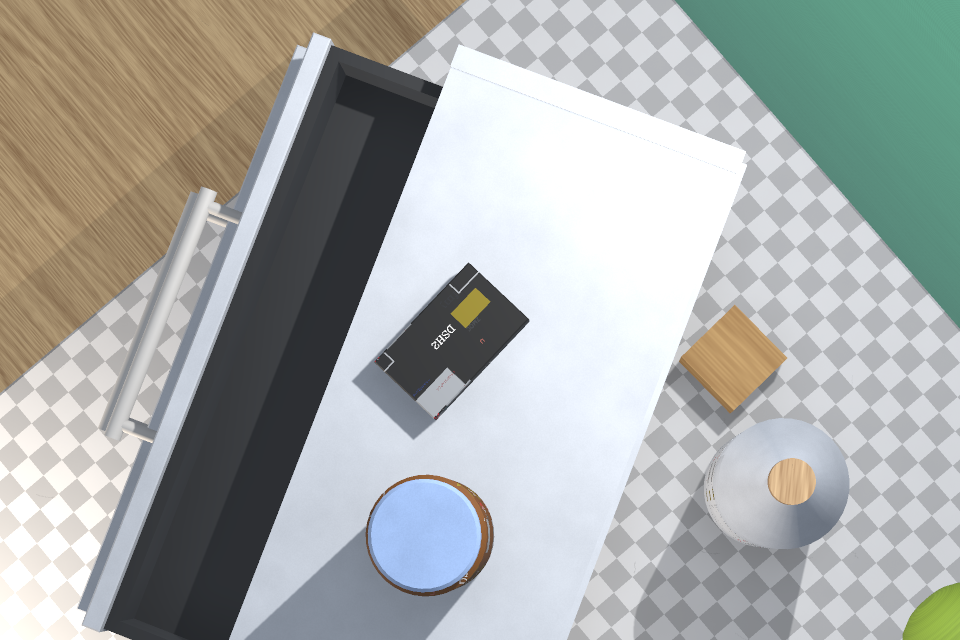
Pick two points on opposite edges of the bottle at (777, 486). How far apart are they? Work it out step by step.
Actual span ~ 8.6 cm
Endpoints: (777, 419), (777, 548)
Span in the image = 548 - 419 = 129 px
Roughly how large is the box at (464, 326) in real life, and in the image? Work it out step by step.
Actual span ~ 8.2 cm
Endpoints: (405, 390), (499, 291)
Span in the image = sqrt((499 - 405)**2 + (390 - 291)**2) = 137 px
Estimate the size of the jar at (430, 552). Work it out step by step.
Actual span ~ 6.6 cm
Endpoints: (430, 475), (430, 595)
Span in the image = 595 - 475 = 120 px
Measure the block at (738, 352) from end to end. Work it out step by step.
Actual span ~ 5.8 cm
Endpoints: (704, 386), (760, 331)
Span in the image = sqrt((760 - 704)**2 + (386 - 331)**2) = 78 px
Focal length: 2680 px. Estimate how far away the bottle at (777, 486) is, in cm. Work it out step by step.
Depth = focal length * actual span / span in the image = 2680 * 8.6 / 129 = 178.7 cm
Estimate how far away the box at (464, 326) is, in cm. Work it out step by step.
Depth = focal length * actual span / span in the image = 2680 * 8.2 / 137 = 160.4 cm
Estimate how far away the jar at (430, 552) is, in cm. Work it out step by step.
Depth = focal length * actual span / span in the image = 2680 * 6.6 / 120 = 147.4 cm
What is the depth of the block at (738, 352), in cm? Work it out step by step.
Depth = focal length * actual span / span in the image = 2680 * 5.8 / 78 = 199.3 cm
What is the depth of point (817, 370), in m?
2.035
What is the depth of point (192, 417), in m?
1.656
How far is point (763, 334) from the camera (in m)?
1.983
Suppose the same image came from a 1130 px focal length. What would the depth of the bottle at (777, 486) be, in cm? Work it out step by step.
Depth = focal length * actual span / span in the image = 1130 * 8.6 / 129 = 75.3 cm
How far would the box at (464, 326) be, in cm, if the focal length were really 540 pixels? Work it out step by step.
Depth = focal length * actual span / span in the image = 540 * 8.2 / 137 = 32.3 cm
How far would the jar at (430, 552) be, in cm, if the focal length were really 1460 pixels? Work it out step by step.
Depth = focal length * actual span / span in the image = 1460 * 6.6 / 120 = 80.3 cm
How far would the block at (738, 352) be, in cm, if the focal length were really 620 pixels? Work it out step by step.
Depth = focal length * actual span / span in the image = 620 * 5.8 / 78 = 46.1 cm
